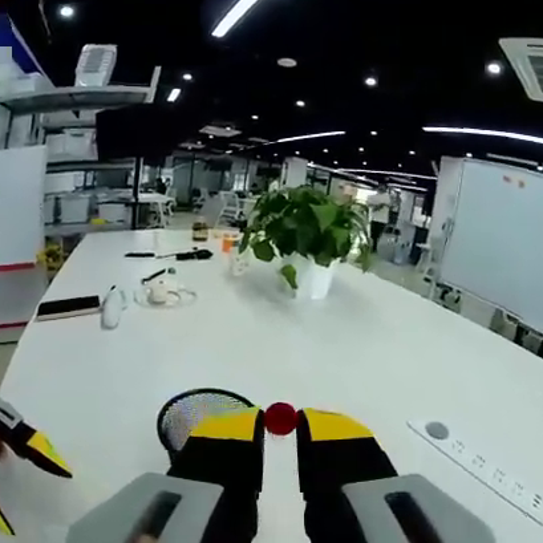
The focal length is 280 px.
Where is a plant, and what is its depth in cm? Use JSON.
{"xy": [299, 221], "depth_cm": 66.2}
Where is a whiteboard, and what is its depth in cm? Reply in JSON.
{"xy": [509, 256], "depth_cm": 82.8}
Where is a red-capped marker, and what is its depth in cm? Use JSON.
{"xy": [282, 418], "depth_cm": 10.5}
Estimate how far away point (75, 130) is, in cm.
161.4
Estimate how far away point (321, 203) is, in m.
0.640
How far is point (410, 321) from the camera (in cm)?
73.3
